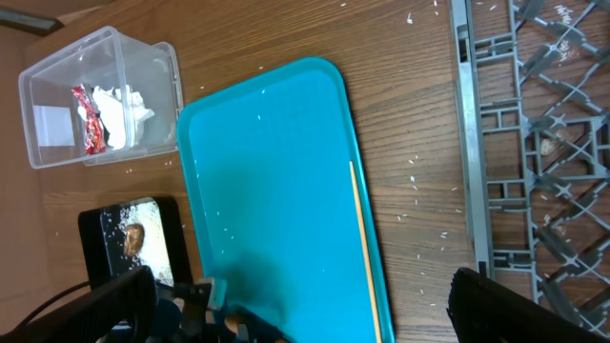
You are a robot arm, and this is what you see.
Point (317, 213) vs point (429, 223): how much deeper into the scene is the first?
0.064 metres
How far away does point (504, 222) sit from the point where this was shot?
0.316 metres
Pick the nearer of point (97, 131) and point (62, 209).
Point (97, 131)
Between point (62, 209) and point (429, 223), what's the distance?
0.840 metres
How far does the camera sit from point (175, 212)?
0.550 metres
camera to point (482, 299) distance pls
0.079 metres
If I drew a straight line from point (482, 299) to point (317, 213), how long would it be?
0.346 metres
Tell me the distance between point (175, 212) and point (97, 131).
0.230 metres
